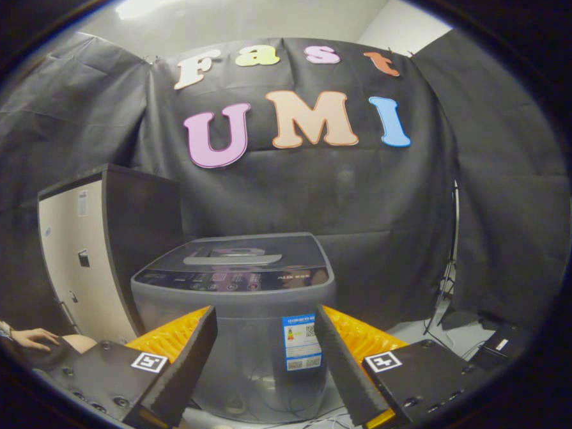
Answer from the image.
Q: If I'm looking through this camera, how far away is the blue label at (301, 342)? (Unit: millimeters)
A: The depth of the blue label at (301, 342) is 255mm.
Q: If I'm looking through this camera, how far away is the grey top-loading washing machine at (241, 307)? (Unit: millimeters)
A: The depth of the grey top-loading washing machine at (241, 307) is 250mm.
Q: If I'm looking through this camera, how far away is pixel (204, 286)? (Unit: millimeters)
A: The depth of pixel (204, 286) is 280mm.
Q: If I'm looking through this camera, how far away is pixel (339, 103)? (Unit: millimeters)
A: The depth of pixel (339, 103) is 726mm.
